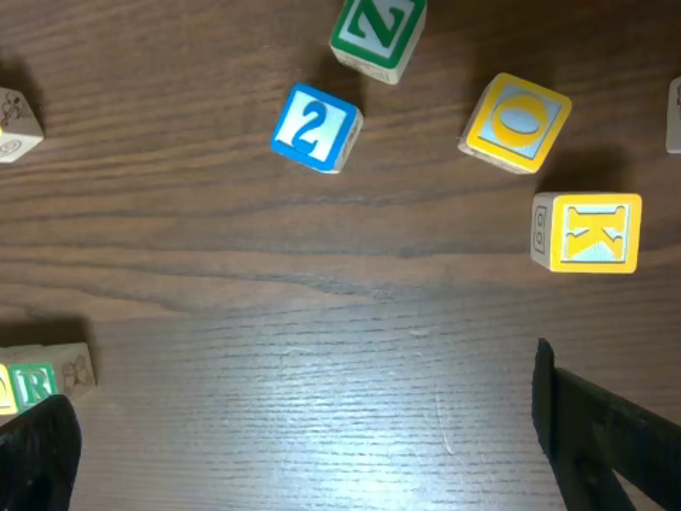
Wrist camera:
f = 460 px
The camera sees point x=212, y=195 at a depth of 234 mm.
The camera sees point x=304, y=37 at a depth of 217 mm.
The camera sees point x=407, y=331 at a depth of 232 mm.
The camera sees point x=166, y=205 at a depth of 238 mm.
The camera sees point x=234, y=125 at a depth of 227 mm.
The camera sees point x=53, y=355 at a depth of 240 mm.
